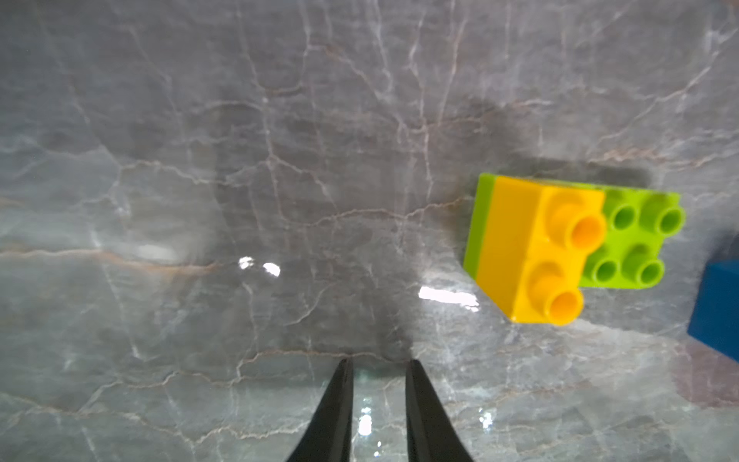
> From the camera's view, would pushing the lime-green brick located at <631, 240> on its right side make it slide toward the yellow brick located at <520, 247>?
yes
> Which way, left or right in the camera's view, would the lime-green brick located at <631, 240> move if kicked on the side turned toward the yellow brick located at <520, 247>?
right
